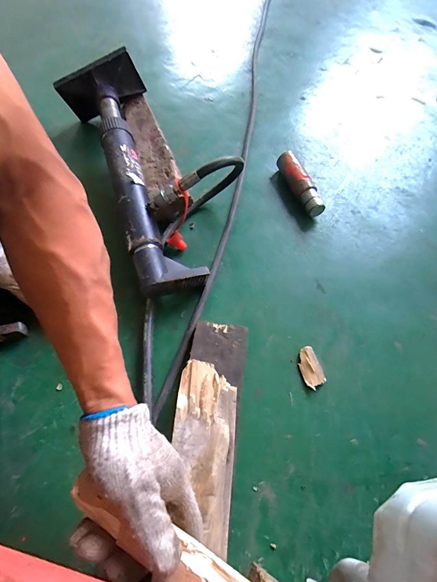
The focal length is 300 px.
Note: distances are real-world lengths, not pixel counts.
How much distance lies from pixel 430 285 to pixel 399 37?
0.94 metres

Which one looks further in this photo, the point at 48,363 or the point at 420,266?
the point at 420,266

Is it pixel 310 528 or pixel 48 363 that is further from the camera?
pixel 48 363

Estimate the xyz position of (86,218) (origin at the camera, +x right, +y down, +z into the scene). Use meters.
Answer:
(-0.121, -0.066, 0.275)

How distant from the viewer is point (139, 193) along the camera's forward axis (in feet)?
1.60

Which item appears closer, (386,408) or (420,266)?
(386,408)

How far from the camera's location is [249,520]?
357mm

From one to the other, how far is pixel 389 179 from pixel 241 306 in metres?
0.43

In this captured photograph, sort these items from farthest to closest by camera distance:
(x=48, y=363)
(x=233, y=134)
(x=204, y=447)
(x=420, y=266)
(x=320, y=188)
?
(x=233, y=134) → (x=320, y=188) → (x=420, y=266) → (x=48, y=363) → (x=204, y=447)

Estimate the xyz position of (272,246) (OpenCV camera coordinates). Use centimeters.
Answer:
(9.7, -7.9, 53.6)

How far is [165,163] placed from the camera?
55.4 cm

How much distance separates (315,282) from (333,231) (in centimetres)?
12.1

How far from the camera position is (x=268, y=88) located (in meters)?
0.78

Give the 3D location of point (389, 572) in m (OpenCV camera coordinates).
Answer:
(0.109, 0.180, 0.191)

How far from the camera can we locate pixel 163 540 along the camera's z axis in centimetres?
22.9

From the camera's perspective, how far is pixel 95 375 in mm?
266

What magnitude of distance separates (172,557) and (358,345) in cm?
36.0

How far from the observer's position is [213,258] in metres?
0.52

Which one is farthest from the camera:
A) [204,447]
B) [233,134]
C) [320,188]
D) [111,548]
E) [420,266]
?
[233,134]

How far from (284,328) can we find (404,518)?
284mm

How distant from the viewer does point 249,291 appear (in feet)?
1.61

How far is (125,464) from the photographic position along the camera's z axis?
24.4cm

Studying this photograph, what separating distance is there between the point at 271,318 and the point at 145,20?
108.7 cm
